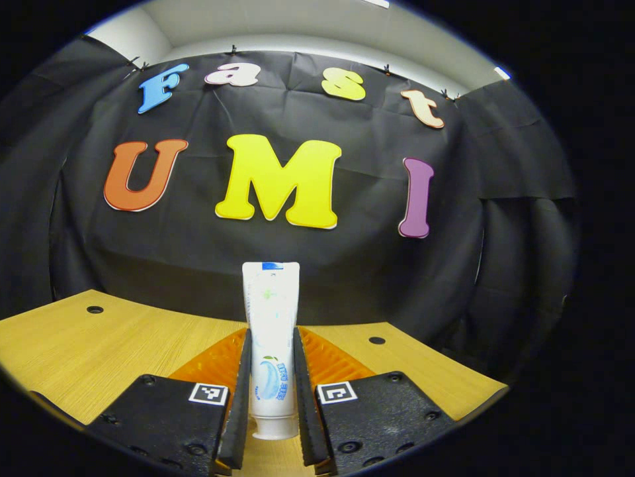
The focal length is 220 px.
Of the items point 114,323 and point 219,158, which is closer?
point 114,323

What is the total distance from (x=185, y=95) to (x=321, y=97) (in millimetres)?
516

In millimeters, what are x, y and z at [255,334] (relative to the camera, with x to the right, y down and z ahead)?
(-37, 70, 117)

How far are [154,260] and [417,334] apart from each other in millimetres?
987

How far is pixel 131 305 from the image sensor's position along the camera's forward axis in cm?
41.7

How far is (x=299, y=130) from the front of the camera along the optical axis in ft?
1.956

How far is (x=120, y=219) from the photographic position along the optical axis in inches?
16.97

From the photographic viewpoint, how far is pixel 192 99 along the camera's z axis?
51.6 centimetres

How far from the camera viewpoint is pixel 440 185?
0.731m

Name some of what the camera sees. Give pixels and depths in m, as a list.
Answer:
- white toothpaste tube (270, 318): 0.123 m

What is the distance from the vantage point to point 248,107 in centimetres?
55.9

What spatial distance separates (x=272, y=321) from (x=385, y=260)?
0.615 metres

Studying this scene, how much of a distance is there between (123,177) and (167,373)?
0.659 meters

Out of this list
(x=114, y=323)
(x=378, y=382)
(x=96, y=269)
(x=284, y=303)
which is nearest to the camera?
(x=378, y=382)

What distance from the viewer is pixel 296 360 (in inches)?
3.78

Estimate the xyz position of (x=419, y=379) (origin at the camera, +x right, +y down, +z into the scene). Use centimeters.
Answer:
(24.9, 33.6, 32.4)

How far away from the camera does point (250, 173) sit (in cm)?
55.9

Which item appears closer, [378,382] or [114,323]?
[378,382]
